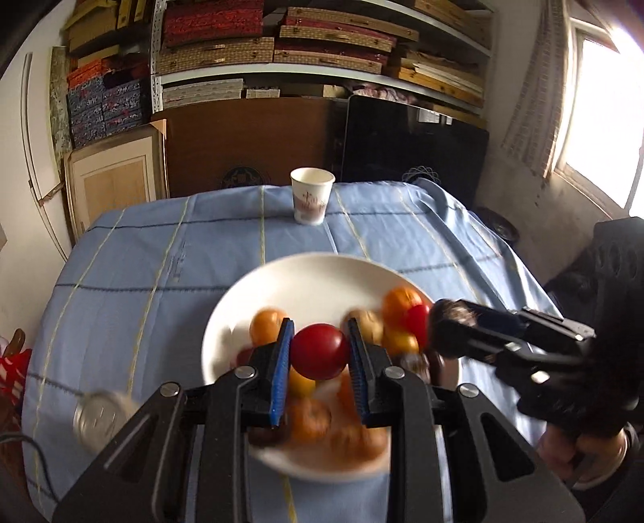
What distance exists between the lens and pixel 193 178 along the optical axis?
3.429 feet

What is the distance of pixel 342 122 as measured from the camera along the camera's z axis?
42.07 inches

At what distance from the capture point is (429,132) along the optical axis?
109.2 cm

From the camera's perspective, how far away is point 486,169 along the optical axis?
1.295 meters

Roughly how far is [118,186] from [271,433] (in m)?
1.283

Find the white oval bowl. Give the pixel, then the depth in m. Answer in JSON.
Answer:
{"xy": [306, 277], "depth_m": 0.307}

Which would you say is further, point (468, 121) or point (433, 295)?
point (468, 121)

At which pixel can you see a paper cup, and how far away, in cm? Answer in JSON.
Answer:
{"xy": [311, 200], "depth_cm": 39.4}

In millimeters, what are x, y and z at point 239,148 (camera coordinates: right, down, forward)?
(-372, -551, 1033)

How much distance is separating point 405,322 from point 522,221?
151.3 cm

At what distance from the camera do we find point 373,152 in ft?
3.648

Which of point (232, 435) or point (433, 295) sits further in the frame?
point (433, 295)

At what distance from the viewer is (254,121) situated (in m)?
0.977

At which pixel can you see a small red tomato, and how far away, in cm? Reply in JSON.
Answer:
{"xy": [320, 352], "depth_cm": 10.4}

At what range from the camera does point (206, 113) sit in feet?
2.927

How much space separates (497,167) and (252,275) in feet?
5.489

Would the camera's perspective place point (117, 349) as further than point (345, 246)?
No

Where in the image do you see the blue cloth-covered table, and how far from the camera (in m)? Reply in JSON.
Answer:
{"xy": [141, 261], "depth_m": 0.319}

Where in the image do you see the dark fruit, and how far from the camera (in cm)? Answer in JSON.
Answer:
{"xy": [448, 314], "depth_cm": 13.6}

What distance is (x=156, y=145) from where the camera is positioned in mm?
855

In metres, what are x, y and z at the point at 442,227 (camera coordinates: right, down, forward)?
(0.257, -0.078, 0.465)

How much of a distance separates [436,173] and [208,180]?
1.240m
